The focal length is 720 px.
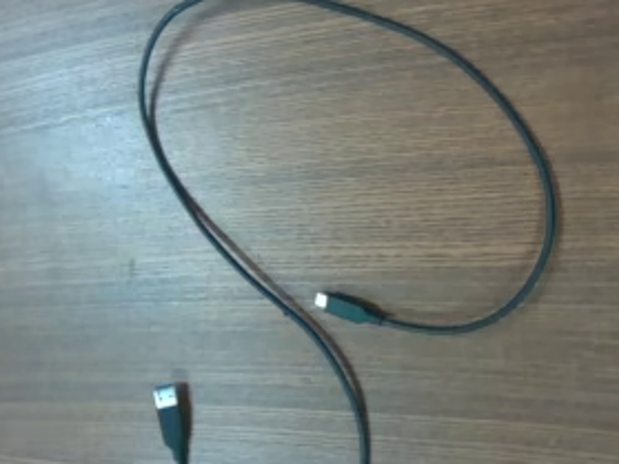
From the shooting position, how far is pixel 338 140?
40.6 cm

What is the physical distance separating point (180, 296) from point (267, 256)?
0.208 feet

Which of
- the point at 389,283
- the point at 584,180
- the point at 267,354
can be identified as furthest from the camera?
the point at 267,354

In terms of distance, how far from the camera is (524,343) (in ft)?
1.24

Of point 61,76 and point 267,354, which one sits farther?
point 61,76

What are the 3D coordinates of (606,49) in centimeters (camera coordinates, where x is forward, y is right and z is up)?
(35.8, 14.7, 9.0)

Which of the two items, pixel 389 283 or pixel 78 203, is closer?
pixel 389 283

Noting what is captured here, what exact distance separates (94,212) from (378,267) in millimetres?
189

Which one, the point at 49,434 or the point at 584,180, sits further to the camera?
the point at 49,434

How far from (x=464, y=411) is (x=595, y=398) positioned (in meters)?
0.07

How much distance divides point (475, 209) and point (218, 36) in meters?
0.18

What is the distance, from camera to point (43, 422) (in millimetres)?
483

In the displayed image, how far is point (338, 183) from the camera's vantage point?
0.41 meters

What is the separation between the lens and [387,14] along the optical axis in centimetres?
39.3

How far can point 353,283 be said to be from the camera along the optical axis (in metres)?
0.41

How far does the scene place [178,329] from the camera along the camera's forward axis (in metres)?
0.45

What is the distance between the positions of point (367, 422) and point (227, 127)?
0.19 meters

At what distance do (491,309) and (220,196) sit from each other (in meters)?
0.17

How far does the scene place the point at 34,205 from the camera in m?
0.48

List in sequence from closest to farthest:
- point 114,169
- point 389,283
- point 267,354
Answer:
point 389,283, point 267,354, point 114,169

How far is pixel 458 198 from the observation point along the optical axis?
38.5 cm

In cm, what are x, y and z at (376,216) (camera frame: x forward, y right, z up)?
(40.0, 3.7, 0.9)

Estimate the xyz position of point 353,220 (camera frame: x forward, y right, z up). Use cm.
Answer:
(40.5, 2.5, 0.6)
